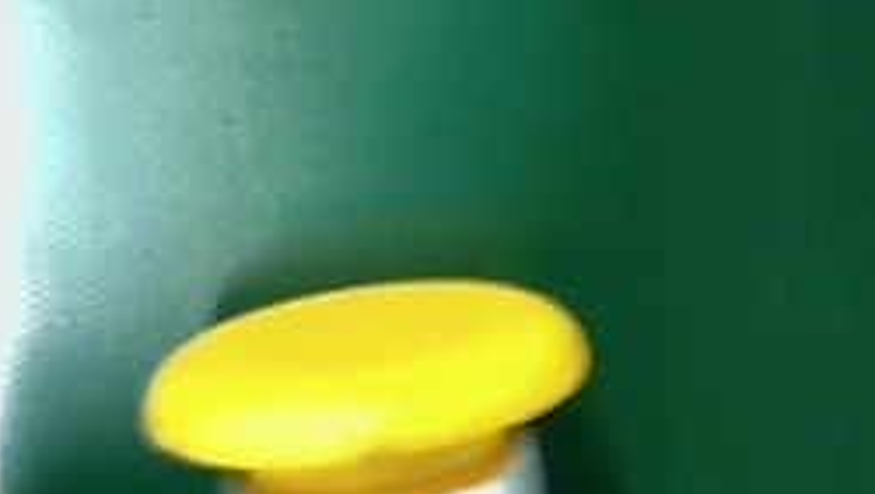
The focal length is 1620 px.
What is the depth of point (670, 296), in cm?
16.8
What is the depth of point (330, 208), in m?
0.166
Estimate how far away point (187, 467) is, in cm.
17.0
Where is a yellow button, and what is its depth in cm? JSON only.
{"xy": [383, 390], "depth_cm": 14.5}
